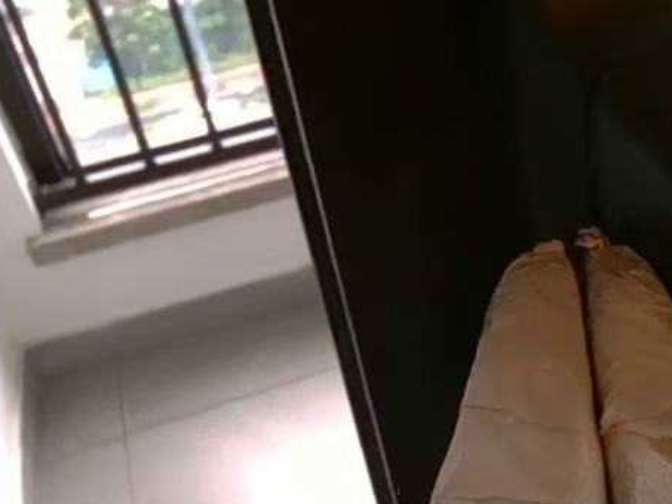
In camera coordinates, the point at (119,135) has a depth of 1936 mm.
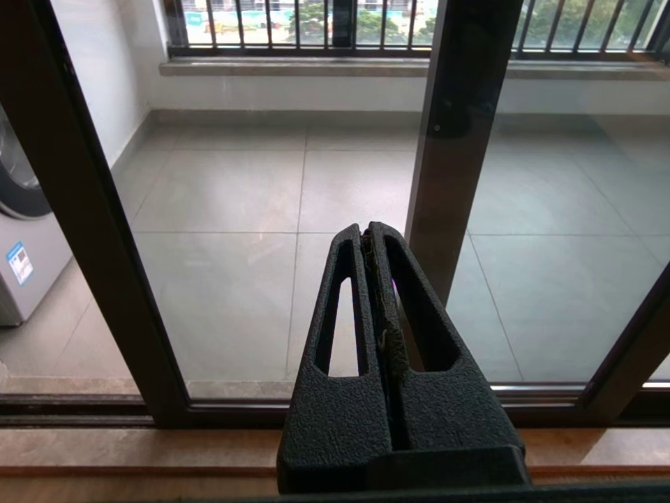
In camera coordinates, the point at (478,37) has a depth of 447 mm.
